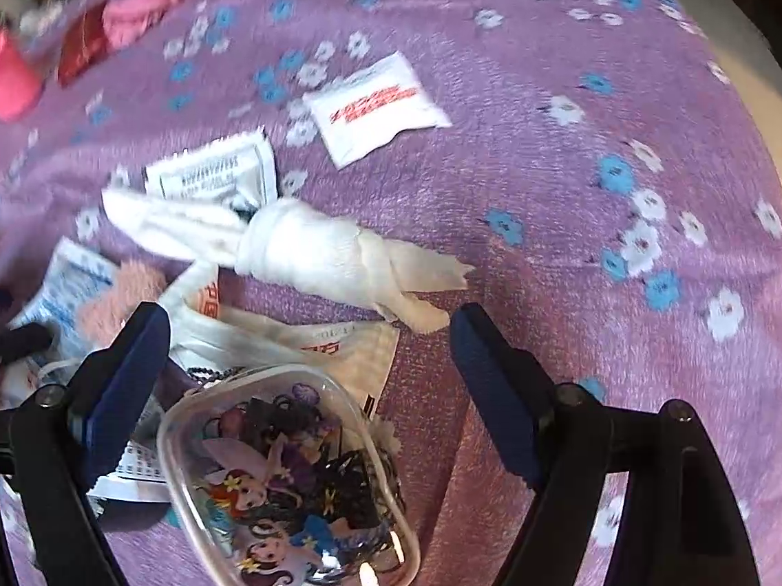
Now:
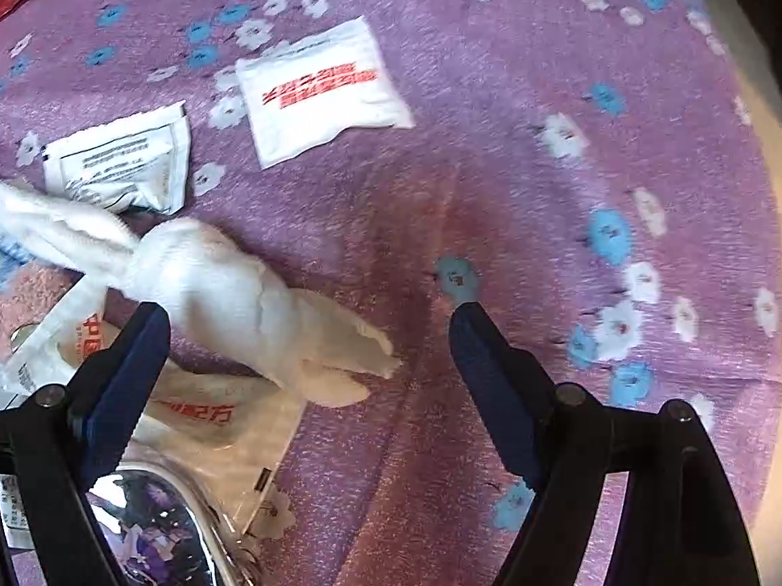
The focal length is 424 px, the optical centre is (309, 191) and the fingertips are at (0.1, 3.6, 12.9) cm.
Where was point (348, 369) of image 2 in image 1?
[434, 297]
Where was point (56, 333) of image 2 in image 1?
[184, 294]
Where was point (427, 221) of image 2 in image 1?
[473, 187]
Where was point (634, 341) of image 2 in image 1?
[656, 253]
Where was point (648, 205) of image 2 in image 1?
[644, 151]
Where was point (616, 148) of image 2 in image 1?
[612, 116]
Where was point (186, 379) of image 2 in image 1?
[291, 330]
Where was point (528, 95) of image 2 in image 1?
[534, 87]
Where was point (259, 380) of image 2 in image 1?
[357, 321]
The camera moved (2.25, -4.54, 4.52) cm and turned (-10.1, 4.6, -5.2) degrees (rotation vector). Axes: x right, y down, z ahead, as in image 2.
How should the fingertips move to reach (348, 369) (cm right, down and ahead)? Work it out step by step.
In image 1: (434, 297)
Lens distortion: small
Without the rotation = (434, 297) rotated by (10.1, -4.6, 5.2) degrees = (388, 228)
Parallax in y = 228 - 369 = -141 px
Pixels from centre = 228 - 191 = 37 px
Depth = (focal length * move down - pixels from centre * move ahead) / parallax = (424 * (-4.54) - 37 * 4.52) / (-141) = (-1924.96 - 167.24) / (-141) = -2092.2 / (-141) = 14.8 cm
Right of the camera ≈ 1.4 cm
Down from the camera ≈ 6.7 cm
Offset = (right, down, depth) - fingertips = (1.4, 6.7, 14.8) - (0.1, 3.6, 12.9) = (1.3, 3.1, 1.9) cm
If I closed now, would that point be between the fingertips? no
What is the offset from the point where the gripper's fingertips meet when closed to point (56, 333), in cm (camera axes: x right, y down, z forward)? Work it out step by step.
In image 1: (184, 294)
Lens distortion: too large to triangulate
Estimated depth ≈ 14.4 cm
Right of the camera ≈ -10.4 cm
Down from the camera ≈ 5.8 cm
Offset = (right, down, depth) - fingertips = (-10.4, 5.8, 14.4) - (0.1, 3.6, 12.9) = (-10.5, 2.2, 1.5) cm
If I closed now, would that point be between the fingertips? no
